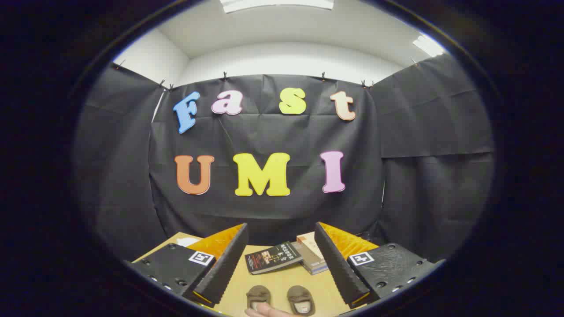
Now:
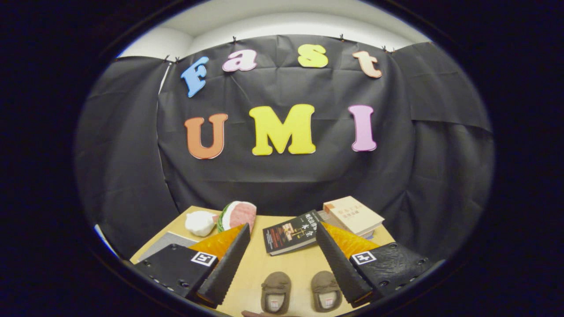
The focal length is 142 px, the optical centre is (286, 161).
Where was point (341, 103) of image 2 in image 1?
[315, 149]
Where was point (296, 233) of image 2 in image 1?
[273, 258]
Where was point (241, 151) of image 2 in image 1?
[225, 191]
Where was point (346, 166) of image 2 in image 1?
[317, 205]
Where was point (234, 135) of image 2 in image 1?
[219, 177]
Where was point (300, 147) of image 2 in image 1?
[277, 191]
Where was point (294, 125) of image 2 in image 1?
[271, 171]
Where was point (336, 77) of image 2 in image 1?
[312, 123]
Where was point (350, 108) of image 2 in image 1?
[321, 155]
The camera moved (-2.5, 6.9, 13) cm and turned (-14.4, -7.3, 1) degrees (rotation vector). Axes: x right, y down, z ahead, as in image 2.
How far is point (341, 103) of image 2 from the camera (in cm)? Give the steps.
Match in image 1: (315, 149)
Lens distortion: too large to triangulate
Depth ~ 71.7 cm
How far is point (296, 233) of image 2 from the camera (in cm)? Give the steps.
Match in image 1: (273, 258)
Lens distortion: too large to triangulate
Depth ~ 48.9 cm
